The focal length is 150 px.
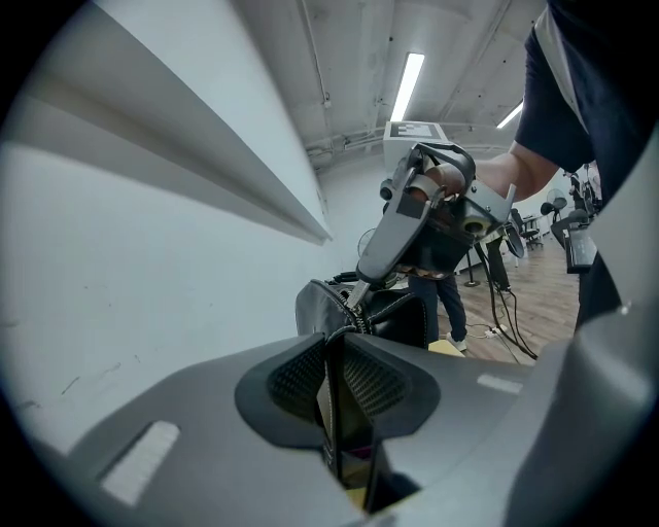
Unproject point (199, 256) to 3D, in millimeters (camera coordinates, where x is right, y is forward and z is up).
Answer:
(-336, 326, 7)

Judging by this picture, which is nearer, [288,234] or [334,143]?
[288,234]

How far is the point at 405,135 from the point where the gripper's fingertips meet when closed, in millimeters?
183

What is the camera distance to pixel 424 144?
0.104 meters

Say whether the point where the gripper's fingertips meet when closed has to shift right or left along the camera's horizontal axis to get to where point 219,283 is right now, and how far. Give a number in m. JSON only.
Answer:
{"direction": "left", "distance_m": 0.322}

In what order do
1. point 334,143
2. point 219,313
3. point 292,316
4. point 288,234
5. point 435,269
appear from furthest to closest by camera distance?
1. point 334,143
2. point 288,234
3. point 292,316
4. point 219,313
5. point 435,269

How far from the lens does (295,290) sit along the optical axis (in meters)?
0.886

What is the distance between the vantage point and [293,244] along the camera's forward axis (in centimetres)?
103.1

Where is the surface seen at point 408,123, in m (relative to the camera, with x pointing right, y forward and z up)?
(0.084, 0.127, 0.150)

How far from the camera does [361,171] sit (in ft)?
9.425

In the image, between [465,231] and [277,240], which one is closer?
[465,231]

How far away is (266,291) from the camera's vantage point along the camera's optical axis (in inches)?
23.63

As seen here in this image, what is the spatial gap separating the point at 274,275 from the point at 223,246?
30.5 centimetres

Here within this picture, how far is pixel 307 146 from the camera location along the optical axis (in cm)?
215.3

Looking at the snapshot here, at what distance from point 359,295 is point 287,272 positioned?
0.774 meters

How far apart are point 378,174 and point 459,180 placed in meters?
3.322

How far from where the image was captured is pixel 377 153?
9.295 ft

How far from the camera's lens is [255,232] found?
2.017ft

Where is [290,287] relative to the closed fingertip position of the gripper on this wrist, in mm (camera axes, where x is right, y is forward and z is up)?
(-234, 736, -104)

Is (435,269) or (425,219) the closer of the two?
(425,219)

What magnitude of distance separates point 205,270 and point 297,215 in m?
0.778

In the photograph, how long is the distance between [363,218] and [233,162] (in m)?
2.721

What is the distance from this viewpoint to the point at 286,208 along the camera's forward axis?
86.9 centimetres

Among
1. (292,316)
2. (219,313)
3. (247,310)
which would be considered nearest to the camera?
(219,313)

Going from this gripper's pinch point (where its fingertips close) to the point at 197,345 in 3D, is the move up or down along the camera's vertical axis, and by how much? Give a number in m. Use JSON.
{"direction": "down", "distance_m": 0.141}

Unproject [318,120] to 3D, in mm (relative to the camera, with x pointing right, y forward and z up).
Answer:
(-174, 1712, 1908)

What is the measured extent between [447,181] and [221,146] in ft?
1.660
